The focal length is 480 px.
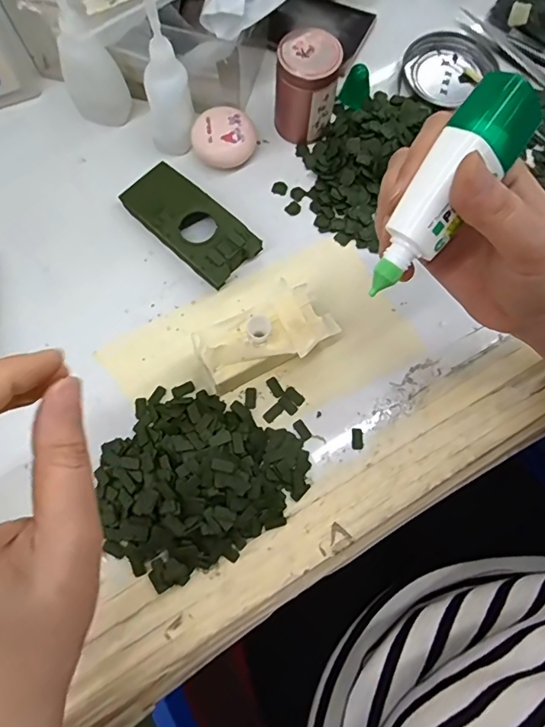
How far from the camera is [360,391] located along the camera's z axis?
33.4 cm

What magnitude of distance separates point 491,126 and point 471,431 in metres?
0.20

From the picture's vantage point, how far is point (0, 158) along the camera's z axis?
383 millimetres

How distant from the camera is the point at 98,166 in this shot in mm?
379

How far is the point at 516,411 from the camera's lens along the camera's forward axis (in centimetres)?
33.0

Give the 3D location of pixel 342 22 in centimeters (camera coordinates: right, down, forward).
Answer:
(6.0, -29.3, 41.7)

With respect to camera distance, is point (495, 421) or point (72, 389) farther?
point (495, 421)

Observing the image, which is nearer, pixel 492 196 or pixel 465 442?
pixel 492 196

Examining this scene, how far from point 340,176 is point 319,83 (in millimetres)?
65

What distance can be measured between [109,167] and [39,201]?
0.06m

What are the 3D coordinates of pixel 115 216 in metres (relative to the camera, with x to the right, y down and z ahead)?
(-0.119, -0.112, 0.368)

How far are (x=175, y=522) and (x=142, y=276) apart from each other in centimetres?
17.5

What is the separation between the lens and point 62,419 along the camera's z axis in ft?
0.57

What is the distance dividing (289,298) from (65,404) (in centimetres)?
17.2

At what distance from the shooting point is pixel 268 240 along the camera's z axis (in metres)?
0.37

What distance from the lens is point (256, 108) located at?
0.40 metres

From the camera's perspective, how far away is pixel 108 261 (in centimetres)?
36.1

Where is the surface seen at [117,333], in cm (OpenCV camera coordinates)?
(-10.9, -2.1, 34.0)

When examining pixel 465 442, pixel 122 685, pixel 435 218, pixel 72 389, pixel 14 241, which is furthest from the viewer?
pixel 14 241

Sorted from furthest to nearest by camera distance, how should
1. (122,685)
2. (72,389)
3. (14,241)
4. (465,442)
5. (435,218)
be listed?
(14,241)
(465,442)
(122,685)
(435,218)
(72,389)

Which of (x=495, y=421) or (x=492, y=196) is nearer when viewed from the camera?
(x=492, y=196)

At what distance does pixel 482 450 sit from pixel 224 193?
0.867 ft

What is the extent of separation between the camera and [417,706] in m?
0.27
